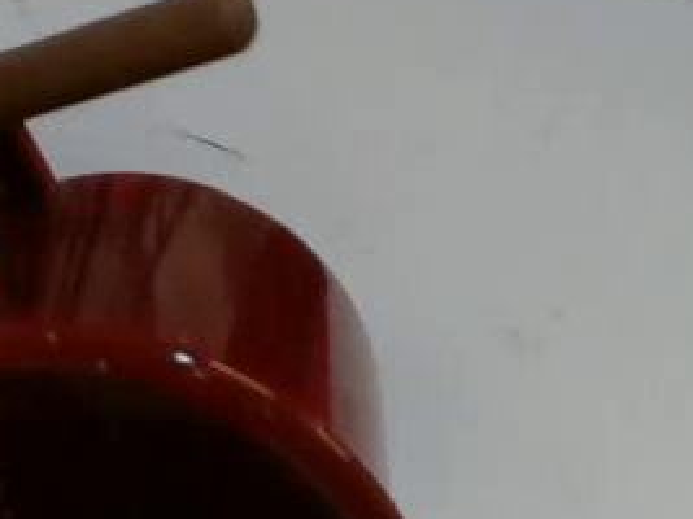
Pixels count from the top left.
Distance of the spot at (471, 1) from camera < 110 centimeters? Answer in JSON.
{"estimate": true}
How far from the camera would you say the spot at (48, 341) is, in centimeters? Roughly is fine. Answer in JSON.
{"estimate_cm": 19}
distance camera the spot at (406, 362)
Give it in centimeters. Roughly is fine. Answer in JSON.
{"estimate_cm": 54}
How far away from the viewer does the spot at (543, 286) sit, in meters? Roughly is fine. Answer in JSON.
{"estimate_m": 0.57}
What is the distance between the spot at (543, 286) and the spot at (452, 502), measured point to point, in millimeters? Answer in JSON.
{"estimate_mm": 100}
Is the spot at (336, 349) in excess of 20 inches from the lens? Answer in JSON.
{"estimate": false}
